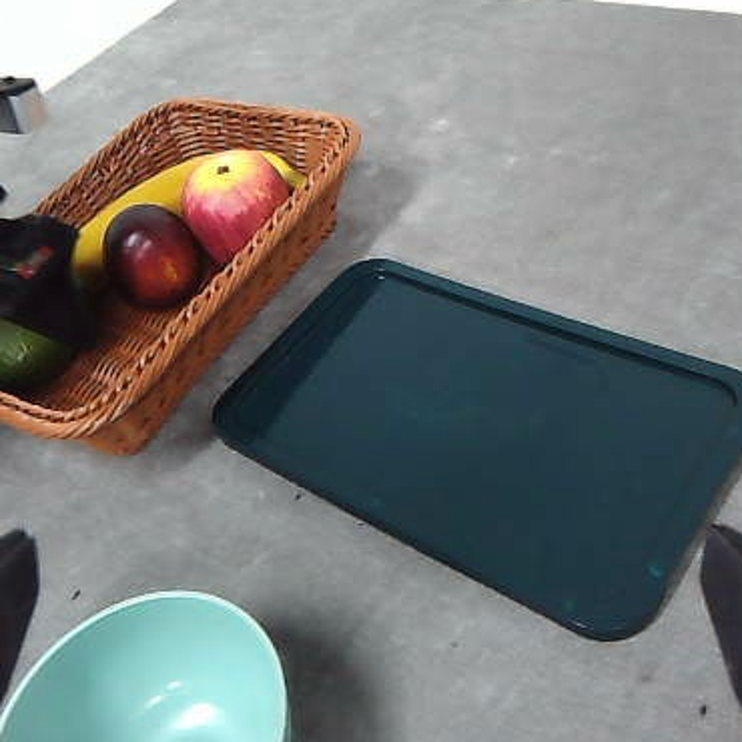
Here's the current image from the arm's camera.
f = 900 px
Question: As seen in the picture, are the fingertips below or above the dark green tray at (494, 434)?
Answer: below

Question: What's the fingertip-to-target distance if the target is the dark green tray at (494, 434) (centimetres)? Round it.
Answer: approx. 36 cm

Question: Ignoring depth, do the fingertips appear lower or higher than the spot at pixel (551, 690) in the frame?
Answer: higher

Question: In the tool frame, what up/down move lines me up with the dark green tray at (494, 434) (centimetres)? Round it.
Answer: down: 15 cm

